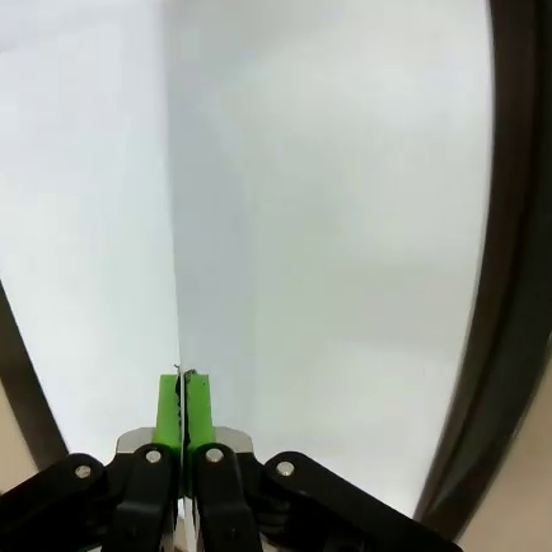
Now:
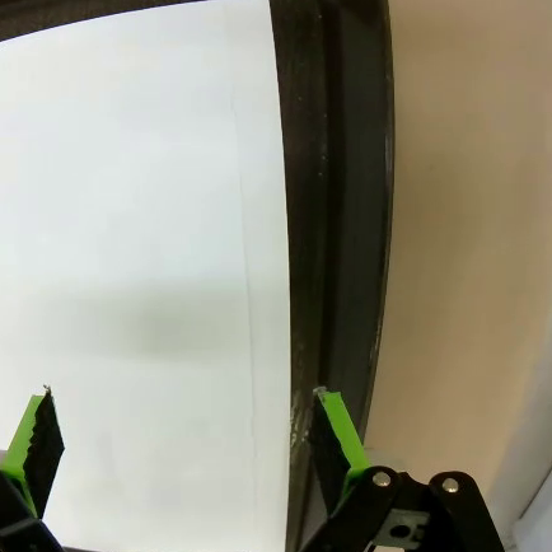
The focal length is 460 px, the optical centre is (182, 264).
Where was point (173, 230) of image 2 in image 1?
[365, 136]
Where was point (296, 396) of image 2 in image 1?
[472, 341]
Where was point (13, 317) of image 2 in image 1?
[170, 224]
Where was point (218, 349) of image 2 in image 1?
[398, 277]
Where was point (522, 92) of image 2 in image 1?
out of view
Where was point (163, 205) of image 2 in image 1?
[355, 106]
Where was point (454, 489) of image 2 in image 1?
on the gripper
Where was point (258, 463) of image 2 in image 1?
[415, 412]
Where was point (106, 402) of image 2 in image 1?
[263, 326]
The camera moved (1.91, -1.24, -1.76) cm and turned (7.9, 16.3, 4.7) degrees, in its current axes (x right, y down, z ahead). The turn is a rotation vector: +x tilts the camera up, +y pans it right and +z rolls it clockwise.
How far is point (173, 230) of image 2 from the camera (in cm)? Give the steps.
Match in image 1: (365, 136)
Lens distortion: too large to triangulate
Depth by eye ≈ 17.6 cm
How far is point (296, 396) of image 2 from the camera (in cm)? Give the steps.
Match in image 1: (472, 341)
Lens distortion: too large to triangulate
Depth by eye ≈ 19.0 cm
